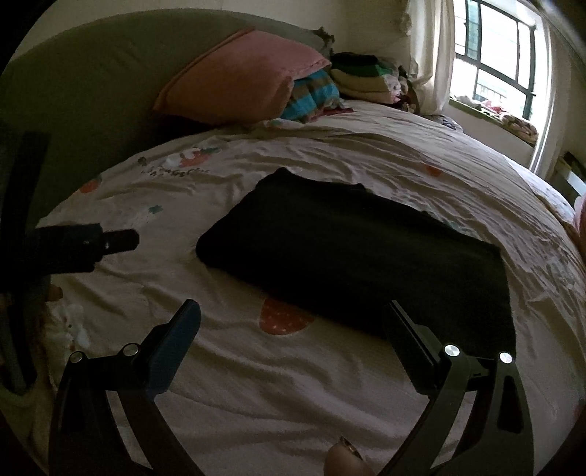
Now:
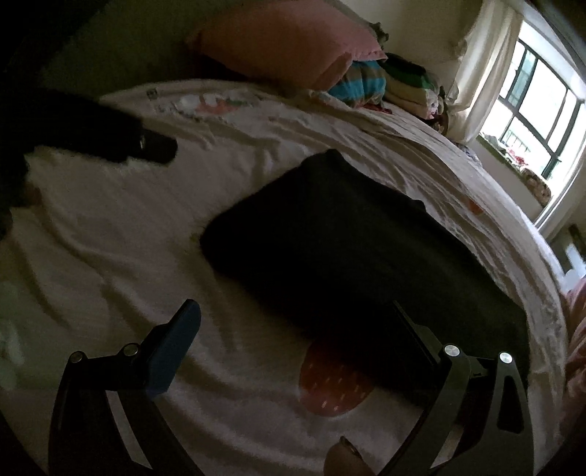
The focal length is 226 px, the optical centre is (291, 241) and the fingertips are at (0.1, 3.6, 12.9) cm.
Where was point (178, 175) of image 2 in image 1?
[173, 217]
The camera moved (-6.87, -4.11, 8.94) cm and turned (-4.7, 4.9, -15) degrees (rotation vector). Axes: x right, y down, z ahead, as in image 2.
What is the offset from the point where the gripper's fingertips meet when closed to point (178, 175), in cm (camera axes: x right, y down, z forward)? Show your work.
Match in image 1: (173, 217)
Lens distortion: too large to triangulate
Depth: about 20.6 cm
Right of the camera: about -11.7 cm
Down from the camera: about -6.8 cm
Offset = (right, down, depth) - fingertips = (-11.7, -6.8, 20.6) - (0.1, 3.6, 12.9) = (-11.8, -10.4, 7.7) cm
Would closing now pinch that exact spot? no
